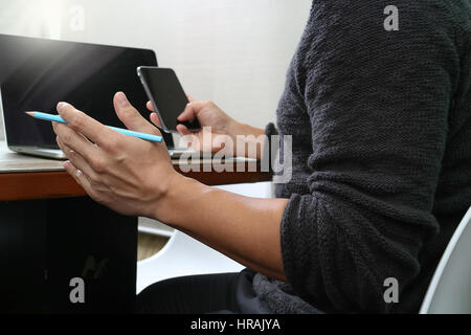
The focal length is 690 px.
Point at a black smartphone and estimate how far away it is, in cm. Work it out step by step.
Position in the image: (165, 96)
Endpoints: (148, 66), (192, 131)
Size in pixels = √((192 - 148)² + (131 - 66)²) = 78 px
Physical size ≈ 12.3 cm
Distance from the camera = focal length × physical size / size in pixels = 690 × 12.3 / 78 = 108.8 cm
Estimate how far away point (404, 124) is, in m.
0.65
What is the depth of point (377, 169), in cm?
65.8
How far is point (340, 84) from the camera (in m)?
0.67
